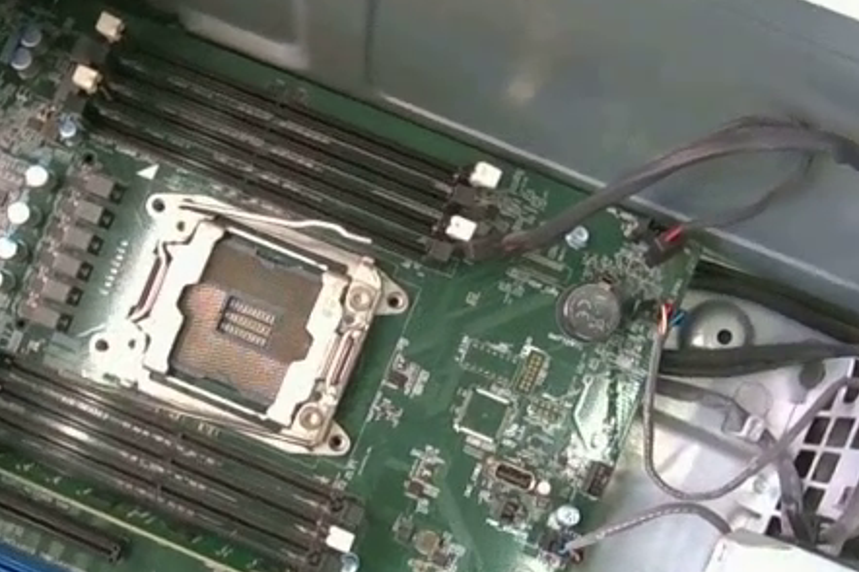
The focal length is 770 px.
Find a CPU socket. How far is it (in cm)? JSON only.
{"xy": [243, 333], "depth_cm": 28.1}
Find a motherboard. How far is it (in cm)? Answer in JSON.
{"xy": [173, 366], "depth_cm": 28.1}
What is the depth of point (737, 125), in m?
0.196
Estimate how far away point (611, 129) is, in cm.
23.2
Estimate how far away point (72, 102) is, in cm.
26.6
